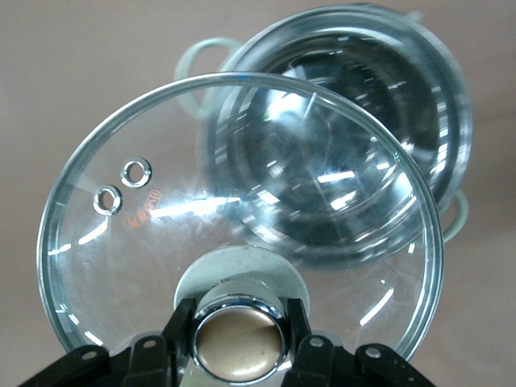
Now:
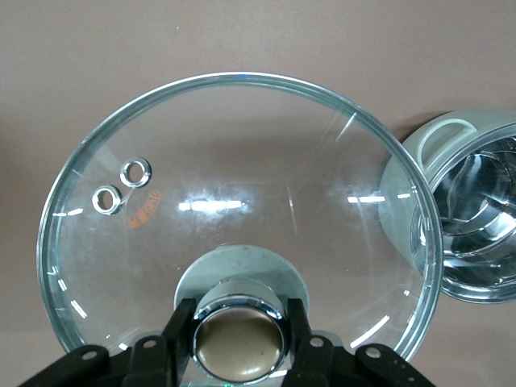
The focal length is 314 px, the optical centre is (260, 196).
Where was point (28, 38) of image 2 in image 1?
out of view
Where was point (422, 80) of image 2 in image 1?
[241, 18]
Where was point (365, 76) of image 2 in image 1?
[174, 32]
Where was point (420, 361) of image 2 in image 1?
hidden
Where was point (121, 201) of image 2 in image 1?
moved
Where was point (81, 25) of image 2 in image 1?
out of view
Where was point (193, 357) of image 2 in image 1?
moved
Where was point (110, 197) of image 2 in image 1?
moved
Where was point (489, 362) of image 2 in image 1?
[453, 342]
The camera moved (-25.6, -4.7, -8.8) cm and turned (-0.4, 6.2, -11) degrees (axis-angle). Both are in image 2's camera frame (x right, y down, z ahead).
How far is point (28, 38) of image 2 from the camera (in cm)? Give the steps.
In image 1: out of view, so can't triangulate
Depth by eye ≈ 43.1 cm
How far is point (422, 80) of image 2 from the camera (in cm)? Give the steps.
In image 1: (241, 18)
Lens distortion: small
Corrected for the turn = (241, 18) rotated by (0.4, -6.2, 11) degrees = (242, 10)
Parallax in x = 242 − 422 = -180 px
Pixels from centre = 242 − 260 = -18 px
Depth = (focal length × move right − pixels from centre × move ahead) ÷ parallax = (314 × (-25.6) − (-18) × (-8.8)) ÷ (-180) = (-8038.4 − 158.4) ÷ (-180) = -8196.8 ÷ (-180) = 45.5 cm
